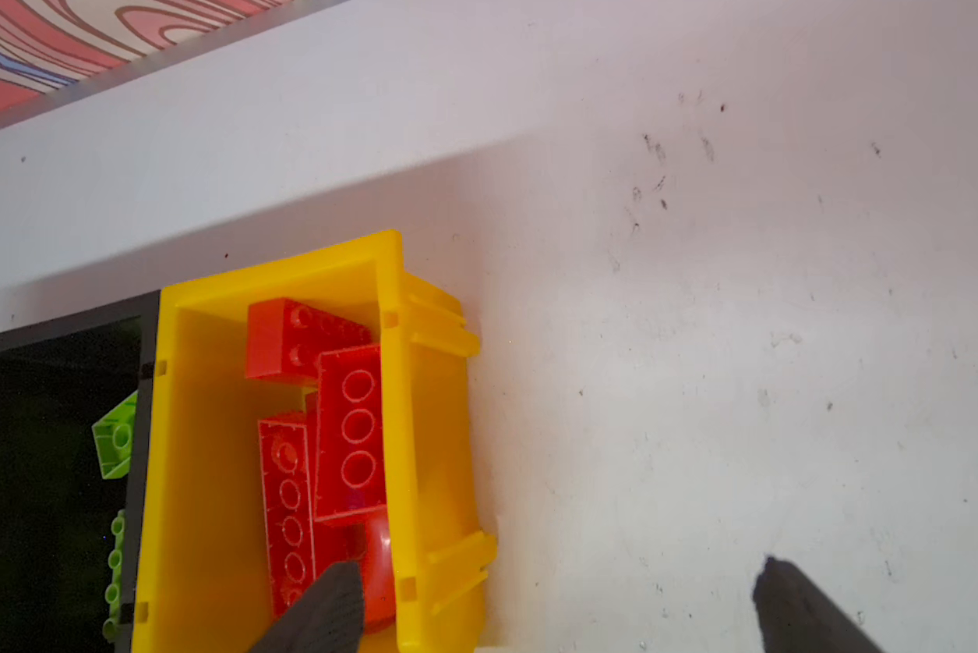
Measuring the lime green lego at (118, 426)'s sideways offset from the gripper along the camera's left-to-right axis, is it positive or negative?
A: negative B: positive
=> A: negative
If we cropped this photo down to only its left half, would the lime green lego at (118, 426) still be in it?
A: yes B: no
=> A: yes
